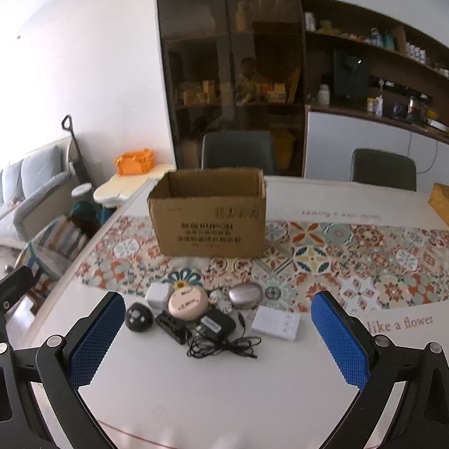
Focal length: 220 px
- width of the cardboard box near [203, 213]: 0.226 meters.
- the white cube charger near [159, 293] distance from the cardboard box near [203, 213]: 0.171 meters.
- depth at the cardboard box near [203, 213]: 0.421 meters.
